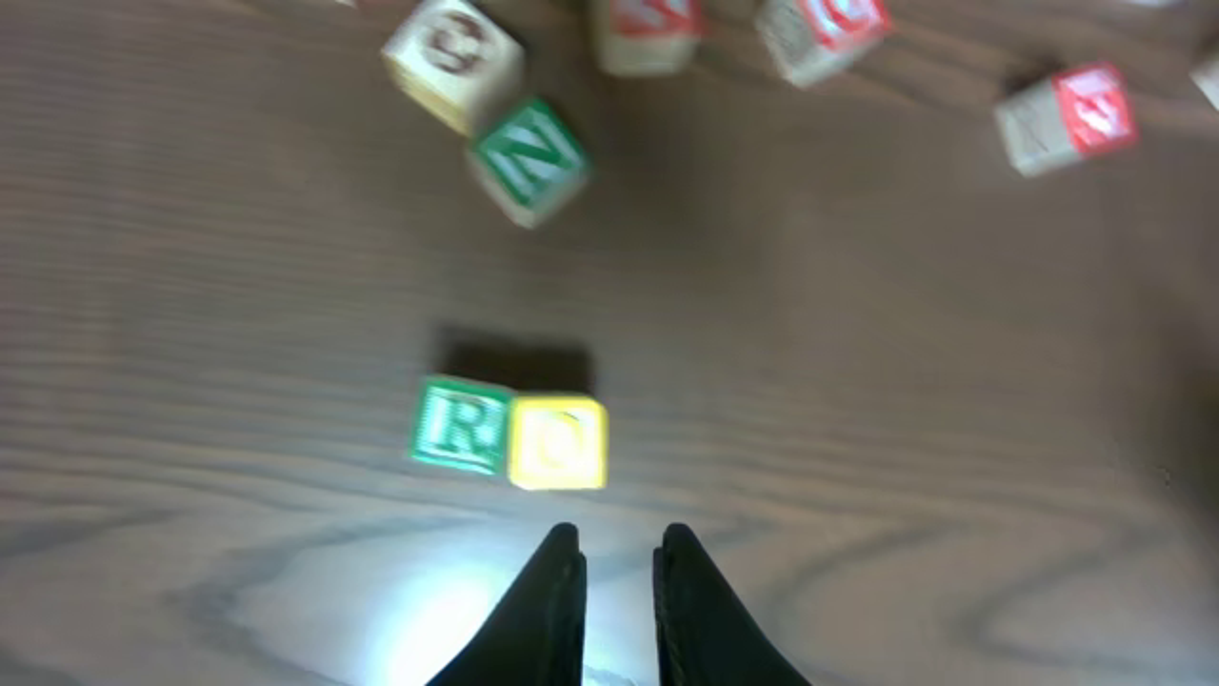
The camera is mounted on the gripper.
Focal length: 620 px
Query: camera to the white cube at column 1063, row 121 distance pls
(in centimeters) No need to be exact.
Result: 24 cm
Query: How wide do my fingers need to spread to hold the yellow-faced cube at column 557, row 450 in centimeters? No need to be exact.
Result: 3 cm
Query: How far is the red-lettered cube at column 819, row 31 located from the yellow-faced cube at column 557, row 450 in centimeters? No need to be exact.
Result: 18 cm
